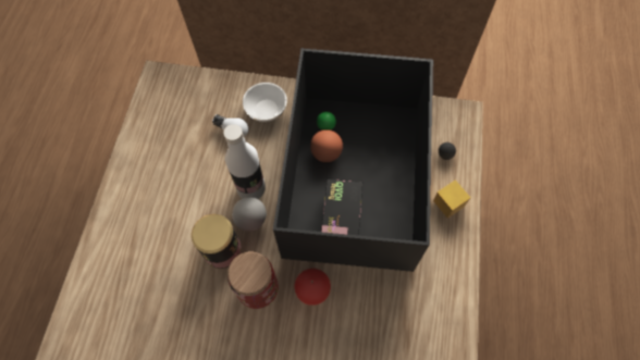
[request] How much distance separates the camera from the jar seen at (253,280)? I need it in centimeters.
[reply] 87.2
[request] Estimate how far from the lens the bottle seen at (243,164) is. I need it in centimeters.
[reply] 92.4
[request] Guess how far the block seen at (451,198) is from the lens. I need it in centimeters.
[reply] 100.6
